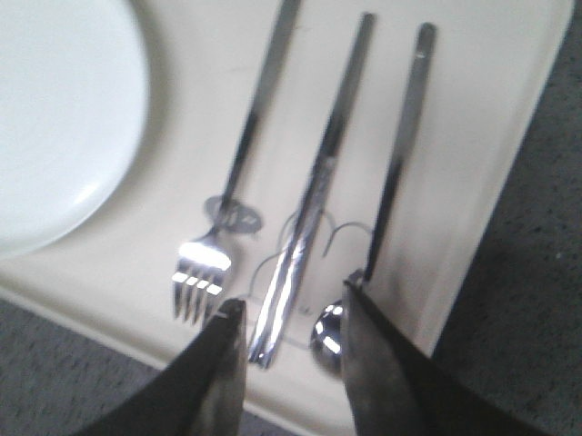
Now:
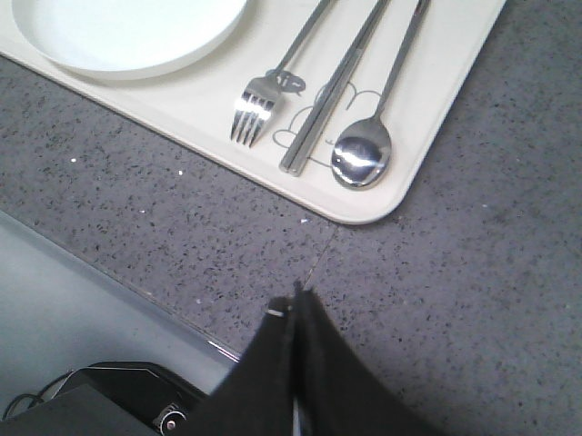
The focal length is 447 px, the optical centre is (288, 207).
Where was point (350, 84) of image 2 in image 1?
[325, 215]
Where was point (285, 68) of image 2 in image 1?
[232, 193]
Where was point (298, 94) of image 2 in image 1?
[255, 235]
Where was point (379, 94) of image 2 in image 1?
[369, 229]
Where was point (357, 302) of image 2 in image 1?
out of view
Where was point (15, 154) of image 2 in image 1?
out of view
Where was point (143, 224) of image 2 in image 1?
out of view
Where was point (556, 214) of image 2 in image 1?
out of view
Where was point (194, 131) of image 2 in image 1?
[127, 312]
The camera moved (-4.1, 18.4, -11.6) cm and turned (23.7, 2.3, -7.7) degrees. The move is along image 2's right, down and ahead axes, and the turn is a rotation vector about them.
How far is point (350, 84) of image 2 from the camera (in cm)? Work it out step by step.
Same point in image 1: (325, 215)
Lens distortion: small
Corrected for the turn = (325, 215) rotated by (-23.7, -2.3, 7.7) degrees = (295, 416)
Parallax in y = 416 - 84 = 332 px
Pixels from centre = 416 - 207 = 209 px
Depth = (focal length × move down - pixels from centre × move ahead) / parallax = (447 × 18.4 - 209 × (-11.6)) / 332 = (8224.8 - (-2424.4)) / 332 = 10649.2 / 332 = 32.1 cm
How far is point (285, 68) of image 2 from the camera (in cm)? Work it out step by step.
Same point in image 1: (232, 193)
Lens distortion: small
Corrected for the turn = (232, 193) rotated by (-23.7, -2.3, 7.7) degrees = (198, 377)
Parallax in y = 377 - 68 = 309 px
Pixels from centre = 377 - 207 = 170 px
Depth = (focal length × move down - pixels from centre × move ahead) / parallax = (447 × 18.4 - 170 × (-11.6)) / 309 = (8224.8 - (-1972)) / 309 = 10196.8 / 309 = 33.0 cm
